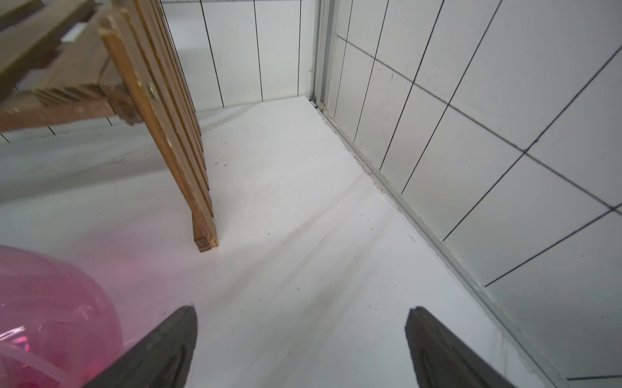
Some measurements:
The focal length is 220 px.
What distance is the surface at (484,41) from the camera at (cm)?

19.7 cm

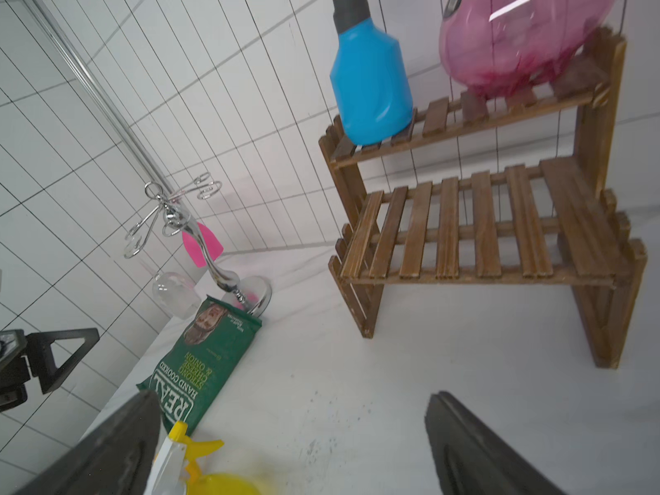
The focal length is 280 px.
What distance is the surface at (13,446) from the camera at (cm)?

50.8 cm

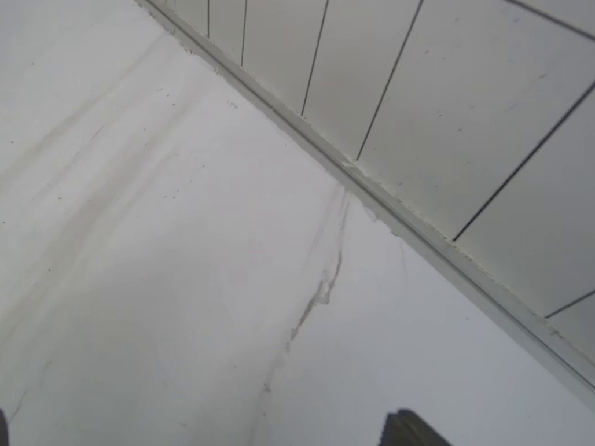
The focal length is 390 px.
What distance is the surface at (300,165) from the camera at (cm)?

24.2 cm

